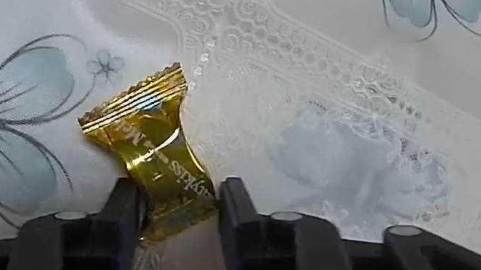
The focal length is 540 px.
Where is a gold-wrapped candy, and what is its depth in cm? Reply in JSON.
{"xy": [140, 128], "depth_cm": 16.4}
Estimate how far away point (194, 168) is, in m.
0.161
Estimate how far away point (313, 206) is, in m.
0.179
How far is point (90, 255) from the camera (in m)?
0.104
